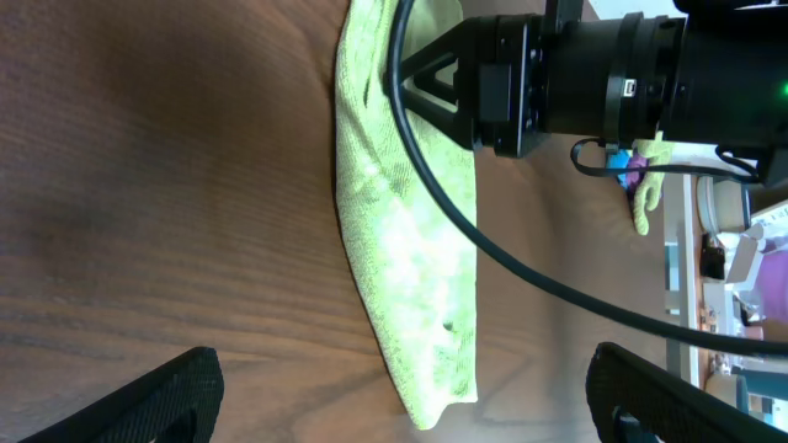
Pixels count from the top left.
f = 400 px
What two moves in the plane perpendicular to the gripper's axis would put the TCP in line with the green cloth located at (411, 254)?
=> right: 1.0 centimetres, down: 6.6 centimetres
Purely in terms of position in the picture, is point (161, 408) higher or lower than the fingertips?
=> lower
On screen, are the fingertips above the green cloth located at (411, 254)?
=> no
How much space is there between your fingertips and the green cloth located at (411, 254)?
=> 17.7 centimetres
